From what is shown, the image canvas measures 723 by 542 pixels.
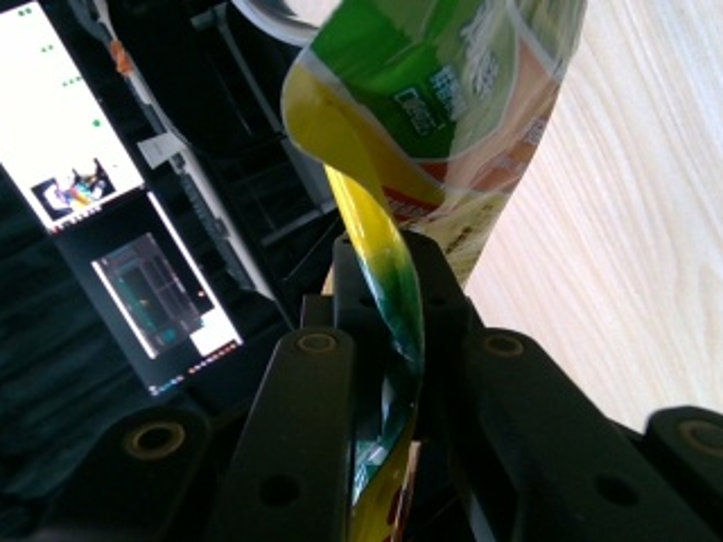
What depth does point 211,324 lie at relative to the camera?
1.851 m

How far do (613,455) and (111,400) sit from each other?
97.27 inches

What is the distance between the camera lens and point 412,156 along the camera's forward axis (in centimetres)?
9.2

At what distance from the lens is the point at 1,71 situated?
161.5 centimetres

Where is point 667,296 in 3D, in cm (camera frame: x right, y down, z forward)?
(19.6, 1.7, 31.7)

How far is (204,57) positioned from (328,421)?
1403 mm

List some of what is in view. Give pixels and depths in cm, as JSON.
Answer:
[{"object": "lit monitor", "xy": [41, 107], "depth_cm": 165.6}]

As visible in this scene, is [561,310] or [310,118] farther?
[561,310]

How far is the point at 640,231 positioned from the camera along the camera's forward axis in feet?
1.010

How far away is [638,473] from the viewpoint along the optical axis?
0.052m

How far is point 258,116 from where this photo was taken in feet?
4.387

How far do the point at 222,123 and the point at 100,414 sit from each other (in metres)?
1.570

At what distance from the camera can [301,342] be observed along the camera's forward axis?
3.04 inches

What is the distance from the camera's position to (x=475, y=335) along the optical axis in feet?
0.258

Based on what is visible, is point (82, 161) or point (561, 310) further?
point (82, 161)

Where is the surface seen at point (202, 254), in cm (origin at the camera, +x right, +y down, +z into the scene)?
(-62.6, -6.6, 191.1)

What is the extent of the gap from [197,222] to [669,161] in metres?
1.832
